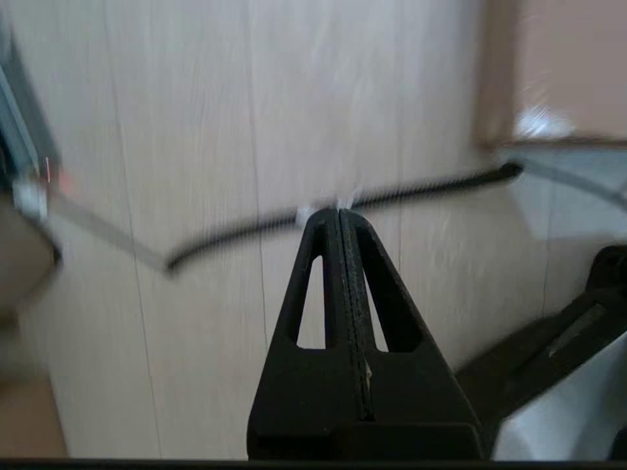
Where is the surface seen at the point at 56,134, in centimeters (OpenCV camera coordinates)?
(-40.8, -16.0, 65.4)

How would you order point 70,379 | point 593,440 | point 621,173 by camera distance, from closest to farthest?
point 593,440 → point 621,173 → point 70,379

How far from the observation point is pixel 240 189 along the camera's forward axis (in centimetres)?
61.1

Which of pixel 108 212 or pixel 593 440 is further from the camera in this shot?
pixel 108 212

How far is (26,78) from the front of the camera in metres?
0.616

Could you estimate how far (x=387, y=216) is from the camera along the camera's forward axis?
0.593 m

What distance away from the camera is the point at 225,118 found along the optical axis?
1.972 feet

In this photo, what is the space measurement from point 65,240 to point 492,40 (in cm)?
69.2

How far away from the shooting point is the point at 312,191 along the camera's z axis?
598mm

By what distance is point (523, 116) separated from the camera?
1.464ft

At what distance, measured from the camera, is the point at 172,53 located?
596 millimetres

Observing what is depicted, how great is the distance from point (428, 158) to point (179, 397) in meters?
0.562

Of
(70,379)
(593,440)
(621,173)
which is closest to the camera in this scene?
(593,440)

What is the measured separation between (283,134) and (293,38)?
127 millimetres

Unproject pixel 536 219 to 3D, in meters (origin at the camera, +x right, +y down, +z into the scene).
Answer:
(0.294, -0.021, 0.566)

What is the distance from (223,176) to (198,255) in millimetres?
132

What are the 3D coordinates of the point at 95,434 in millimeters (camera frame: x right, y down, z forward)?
(-407, 372, 765)

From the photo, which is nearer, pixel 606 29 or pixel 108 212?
pixel 606 29

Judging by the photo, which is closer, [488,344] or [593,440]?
[593,440]

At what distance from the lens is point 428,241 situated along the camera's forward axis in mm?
593

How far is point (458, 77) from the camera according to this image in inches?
21.47

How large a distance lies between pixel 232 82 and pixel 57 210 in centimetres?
36.4

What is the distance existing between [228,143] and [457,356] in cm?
45.7
